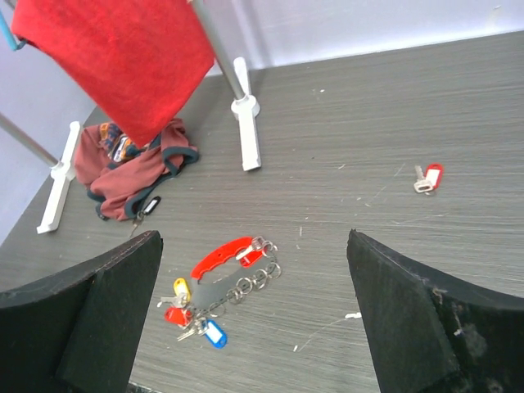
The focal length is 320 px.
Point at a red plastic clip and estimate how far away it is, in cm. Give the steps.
Position in the image: (228, 251)
Edges: (196, 264), (255, 249)
Apparent size = sqrt((255 - 196)**2 + (264 - 249)**2) = 61 px
True size ~ 10.3 cm
Distance = focal length * true size / apparent size = 320 * 10.3 / 61 = 54.0 cm
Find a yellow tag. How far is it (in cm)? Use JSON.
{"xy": [181, 286], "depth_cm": 52.2}
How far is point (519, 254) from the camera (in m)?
0.389
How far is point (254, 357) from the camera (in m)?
0.427
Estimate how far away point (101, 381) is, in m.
0.094
